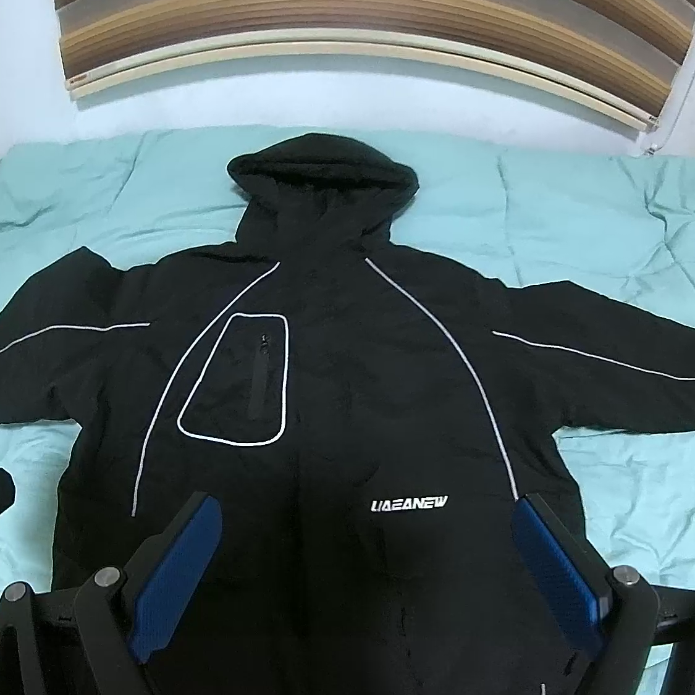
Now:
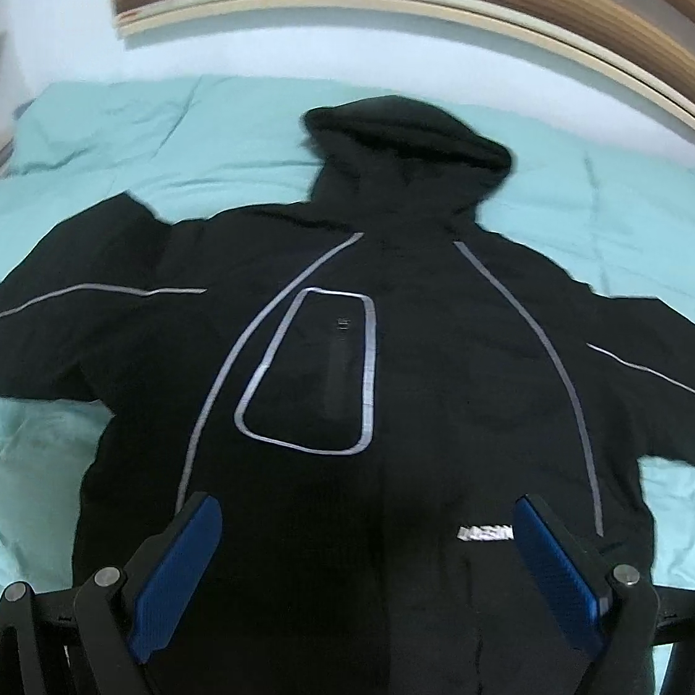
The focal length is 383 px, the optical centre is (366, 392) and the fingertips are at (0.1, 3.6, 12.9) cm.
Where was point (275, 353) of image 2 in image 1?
[207, 369]
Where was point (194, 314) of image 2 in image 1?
[143, 343]
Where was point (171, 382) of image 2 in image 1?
[127, 399]
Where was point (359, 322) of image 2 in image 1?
[278, 338]
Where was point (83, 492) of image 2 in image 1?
[60, 498]
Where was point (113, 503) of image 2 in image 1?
[85, 503]
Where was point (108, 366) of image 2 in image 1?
[76, 390]
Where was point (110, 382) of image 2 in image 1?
[79, 403]
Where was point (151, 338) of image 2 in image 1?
[109, 365]
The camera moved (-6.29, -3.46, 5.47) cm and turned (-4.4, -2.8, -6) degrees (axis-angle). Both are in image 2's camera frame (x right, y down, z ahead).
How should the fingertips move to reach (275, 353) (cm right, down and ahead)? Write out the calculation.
In image 1: (207, 369)
Lens distortion: too large to triangulate
Depth by eye ≈ 33.0 cm
Right of the camera ≈ -8.1 cm
Down from the camera ≈ -3.5 cm
Offset = (right, down, depth) - fingertips = (-8.1, -3.5, 33.0) - (0.1, 3.6, 12.9) = (-8.2, -7.1, 20.1) cm
Would the fingertips close on that exact spot? no
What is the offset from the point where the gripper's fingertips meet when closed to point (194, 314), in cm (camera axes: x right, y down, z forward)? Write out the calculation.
In image 1: (143, 343)
Lens distortion: too large to triangulate
Depth by eye ≈ 31.5 cm
Right of the camera ≈ -15.5 cm
Down from the camera ≈ -7.1 cm
Offset = (right, down, depth) - fingertips = (-15.5, -7.1, 31.5) - (0.1, 3.6, 12.9) = (-15.6, -10.7, 18.6) cm
Would the fingertips close on that exact spot? no
